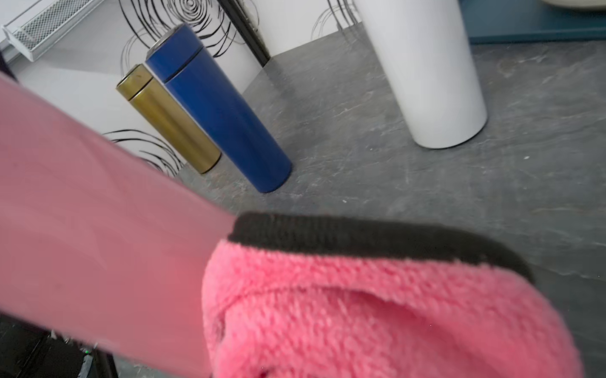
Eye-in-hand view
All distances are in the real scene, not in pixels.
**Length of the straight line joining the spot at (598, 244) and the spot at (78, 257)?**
0.268 metres

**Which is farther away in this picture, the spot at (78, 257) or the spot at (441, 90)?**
the spot at (441, 90)

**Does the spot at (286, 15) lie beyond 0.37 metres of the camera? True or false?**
true

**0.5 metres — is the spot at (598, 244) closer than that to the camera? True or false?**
true

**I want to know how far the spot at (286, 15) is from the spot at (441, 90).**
0.625 metres

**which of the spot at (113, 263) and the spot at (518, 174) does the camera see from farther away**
the spot at (518, 174)

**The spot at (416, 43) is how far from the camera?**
0.226 metres

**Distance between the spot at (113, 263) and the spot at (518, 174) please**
0.277 metres

